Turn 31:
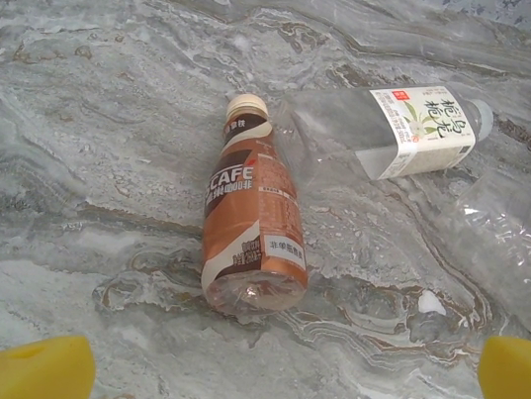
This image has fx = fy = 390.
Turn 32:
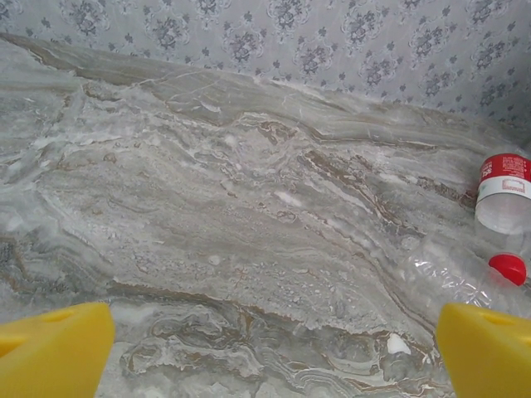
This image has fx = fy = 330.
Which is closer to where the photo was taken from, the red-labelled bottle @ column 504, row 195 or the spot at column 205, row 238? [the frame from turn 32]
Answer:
spot at column 205, row 238
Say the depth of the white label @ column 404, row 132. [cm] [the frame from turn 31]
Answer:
28.8
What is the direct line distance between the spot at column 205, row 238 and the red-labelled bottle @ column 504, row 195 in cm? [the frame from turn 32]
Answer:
34.2
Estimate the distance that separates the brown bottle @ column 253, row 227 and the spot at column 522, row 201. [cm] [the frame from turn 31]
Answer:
18.8
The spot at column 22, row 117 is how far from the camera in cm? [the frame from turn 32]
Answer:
36.4
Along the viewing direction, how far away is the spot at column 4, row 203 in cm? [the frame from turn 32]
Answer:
29.2
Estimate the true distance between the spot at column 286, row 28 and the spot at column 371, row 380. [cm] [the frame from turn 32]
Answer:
47.1
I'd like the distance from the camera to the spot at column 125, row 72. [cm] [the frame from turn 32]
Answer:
45.9
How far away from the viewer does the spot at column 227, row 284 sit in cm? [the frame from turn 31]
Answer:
20.1
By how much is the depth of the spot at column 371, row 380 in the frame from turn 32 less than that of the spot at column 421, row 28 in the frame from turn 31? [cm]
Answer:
20.7
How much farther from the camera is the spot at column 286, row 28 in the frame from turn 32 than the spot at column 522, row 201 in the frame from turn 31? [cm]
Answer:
23.7
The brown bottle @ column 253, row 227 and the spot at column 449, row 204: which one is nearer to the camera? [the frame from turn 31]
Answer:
brown bottle @ column 253, row 227
